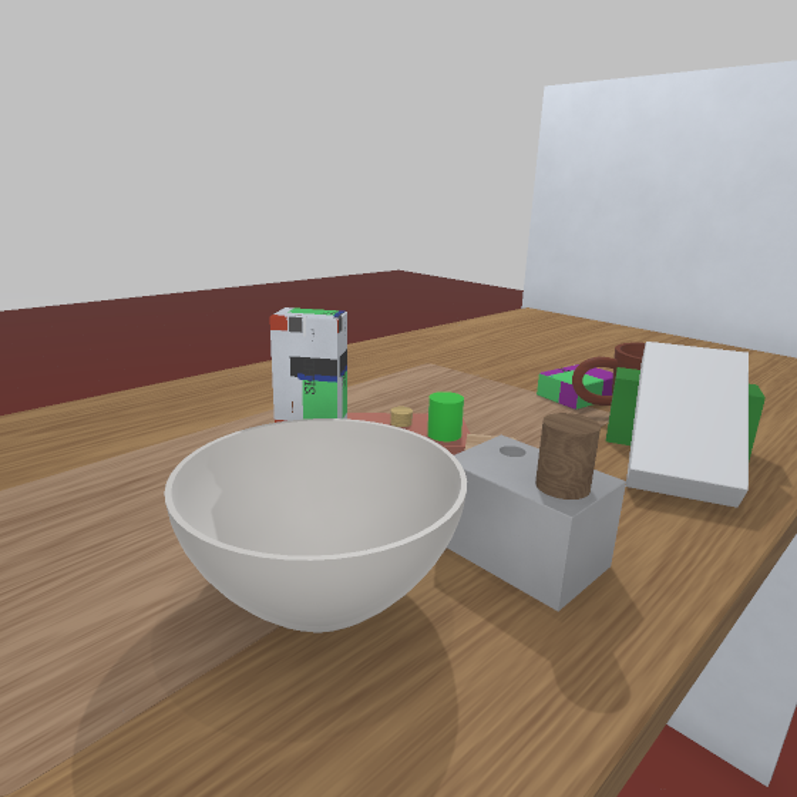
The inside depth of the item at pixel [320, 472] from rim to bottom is 0.070 meters.
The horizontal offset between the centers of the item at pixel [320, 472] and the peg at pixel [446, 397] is 0.203 meters.
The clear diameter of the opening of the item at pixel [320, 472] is 0.134 meters.
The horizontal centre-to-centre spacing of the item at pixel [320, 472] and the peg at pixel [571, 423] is 0.128 meters.
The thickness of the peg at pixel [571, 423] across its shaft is 0.029 meters.
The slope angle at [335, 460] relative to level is 66°.
